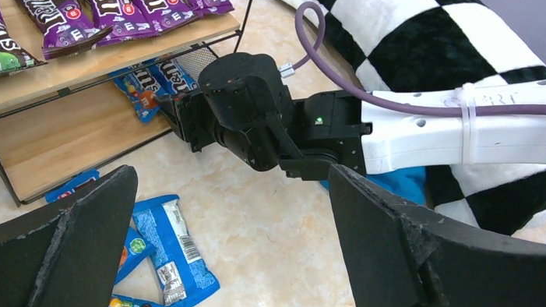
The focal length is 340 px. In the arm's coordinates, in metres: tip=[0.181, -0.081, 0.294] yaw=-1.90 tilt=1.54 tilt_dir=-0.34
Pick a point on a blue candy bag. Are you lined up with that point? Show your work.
Blue candy bag: at (188, 283)
Going straight down, the gripper lands at: (162, 299)
Gap right in the image ≈ 0.025 m
Gap up in the image ≈ 0.016 m
Image right, in the arm's axes = (cos(yaw), sin(yaw)) = (cos(-1.90), sin(-1.90)) = (-0.323, -0.946)
Image up, in the arm's axes = (-sin(yaw), cos(yaw)) = (0.946, -0.323)
Move = gap right * image right + gap up * image up = 0.025 * (-0.323, -0.946) + 0.016 * (0.946, -0.323) = (0.007, -0.029) m
Target = tip + move = (0.181, -0.081) + (0.007, -0.029) = (0.188, -0.110) m
Distance to move = sqrt(0.007^2 + (-0.029)^2) = 0.030 m
Lined up (within 0.02 m)? 0.030 >= 0.02, so no
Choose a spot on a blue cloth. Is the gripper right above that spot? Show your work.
Blue cloth: at (404, 181)
Going straight down, the gripper lands at: (162, 299)
Gap right in the image ≈ 0.333 m
Gap up in the image ≈ 0.172 m
Image right, in the arm's axes = (cos(yaw), sin(yaw)) = (cos(-1.90), sin(-1.90)) = (-0.323, -0.946)
Image up, in the arm's axes = (-sin(yaw), cos(yaw)) = (0.946, -0.323)
Move = gap right * image right + gap up * image up = 0.333 * (-0.323, -0.946) + 0.172 * (0.946, -0.323) = (0.055, -0.371) m
Target = tip + move = (0.181, -0.081) + (0.055, -0.371) = (0.236, -0.452) m
Distance to move = sqrt(0.055^2 + (-0.371)^2) = 0.375 m
Lined up (within 0.02 m)? 0.375 >= 0.02, so no
